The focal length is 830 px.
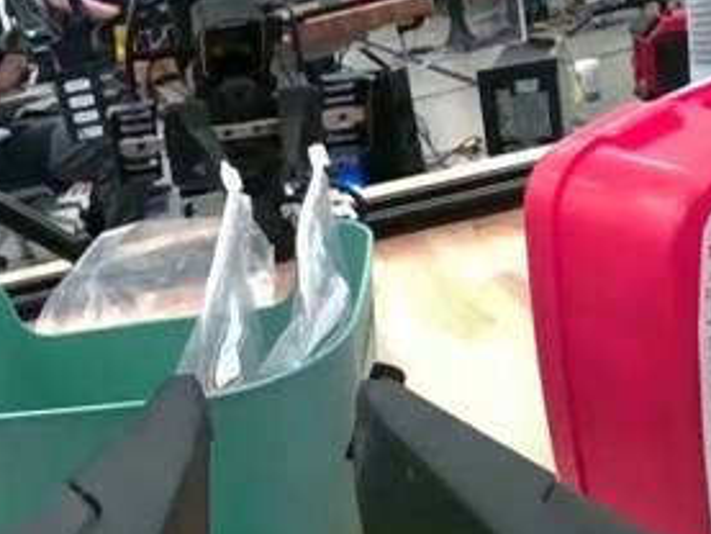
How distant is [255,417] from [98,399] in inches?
9.17

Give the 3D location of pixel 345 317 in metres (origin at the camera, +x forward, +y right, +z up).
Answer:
(0.326, -0.005, -0.019)

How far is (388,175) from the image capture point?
3.341 meters

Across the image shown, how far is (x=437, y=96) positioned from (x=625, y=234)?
15.170ft

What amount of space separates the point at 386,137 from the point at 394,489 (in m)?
3.246

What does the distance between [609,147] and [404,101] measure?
10.124 ft

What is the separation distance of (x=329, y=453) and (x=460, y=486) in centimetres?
23.7

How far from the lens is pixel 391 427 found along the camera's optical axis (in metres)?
0.089

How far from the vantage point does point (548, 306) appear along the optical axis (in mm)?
327

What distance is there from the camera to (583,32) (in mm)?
5498

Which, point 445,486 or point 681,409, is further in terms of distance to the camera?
point 681,409

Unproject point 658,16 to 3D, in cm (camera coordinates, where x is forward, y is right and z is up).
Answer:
(429.4, 140.6, 118.9)

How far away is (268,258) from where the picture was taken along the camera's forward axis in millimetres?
629

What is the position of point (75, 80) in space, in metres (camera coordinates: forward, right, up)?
(2.825, -0.988, 0.661)

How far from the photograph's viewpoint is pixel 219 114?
56.2cm

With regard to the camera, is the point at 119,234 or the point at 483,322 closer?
the point at 483,322

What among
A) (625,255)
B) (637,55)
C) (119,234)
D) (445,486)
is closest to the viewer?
(445,486)

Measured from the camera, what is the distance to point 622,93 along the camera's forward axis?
441.8 centimetres

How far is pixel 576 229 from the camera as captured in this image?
301 mm

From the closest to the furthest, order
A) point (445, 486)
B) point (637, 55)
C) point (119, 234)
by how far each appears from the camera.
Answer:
point (445, 486), point (119, 234), point (637, 55)

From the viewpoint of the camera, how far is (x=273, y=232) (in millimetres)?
638

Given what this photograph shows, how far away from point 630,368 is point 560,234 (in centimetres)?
5.1

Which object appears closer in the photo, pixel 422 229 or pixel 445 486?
pixel 445 486
